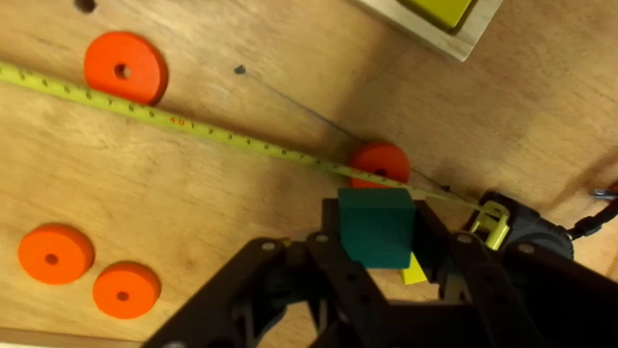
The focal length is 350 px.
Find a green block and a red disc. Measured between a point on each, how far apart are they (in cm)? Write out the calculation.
Green block: pixel (376, 231), depth: about 15.4 cm
Red disc: pixel (384, 162), depth: about 20.3 cm
Offset in the image plane: about 3.5 cm
Depth offset = 20.3 - 15.4 = 4.9 cm
Straight-line distance = sqrt(offset in the image plane^2 + depth offset^2) = sqrt(3.5^2 + 4.9^2) = 6.0 cm
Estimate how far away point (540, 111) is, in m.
0.213
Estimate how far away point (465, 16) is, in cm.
17.7
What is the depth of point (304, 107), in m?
0.197
